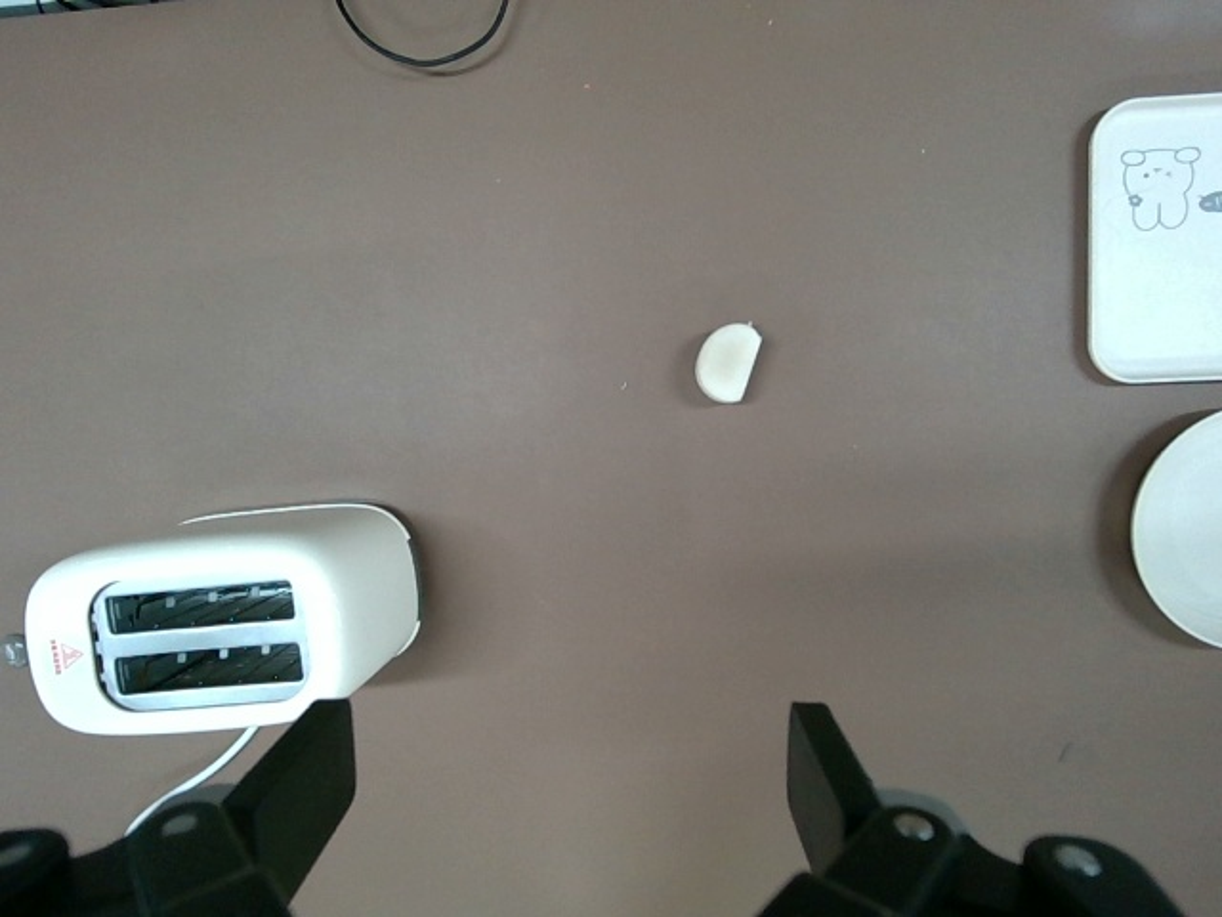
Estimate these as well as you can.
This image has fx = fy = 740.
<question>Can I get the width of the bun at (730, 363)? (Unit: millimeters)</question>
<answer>44 millimeters</answer>
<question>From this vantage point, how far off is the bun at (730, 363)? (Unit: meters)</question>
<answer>0.594 meters</answer>
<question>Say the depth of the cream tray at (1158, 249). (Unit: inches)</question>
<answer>22.9 inches</answer>
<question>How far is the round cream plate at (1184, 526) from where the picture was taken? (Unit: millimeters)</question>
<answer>589 millimeters</answer>
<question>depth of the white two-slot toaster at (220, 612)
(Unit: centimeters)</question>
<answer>52.1 centimeters</answer>
